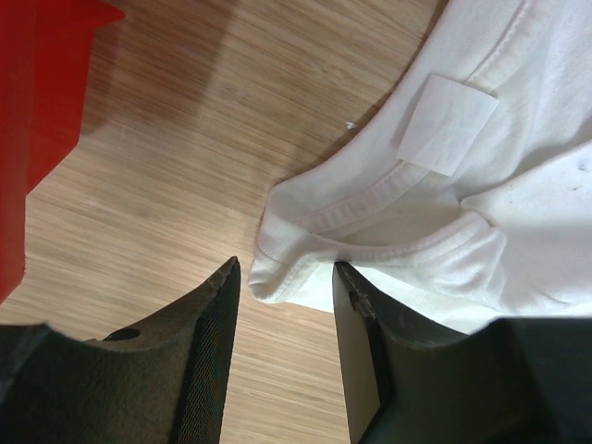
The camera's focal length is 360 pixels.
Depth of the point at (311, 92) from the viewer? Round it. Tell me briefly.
Roughly 0.13 m.
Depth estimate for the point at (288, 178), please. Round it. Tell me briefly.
Maybe 0.15 m.
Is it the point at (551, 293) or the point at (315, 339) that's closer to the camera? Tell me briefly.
Going with the point at (551, 293).
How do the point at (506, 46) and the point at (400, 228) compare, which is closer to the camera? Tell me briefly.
The point at (506, 46) is the nearer one.
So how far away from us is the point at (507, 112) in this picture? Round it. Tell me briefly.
The point at (507, 112) sits about 0.13 m away.
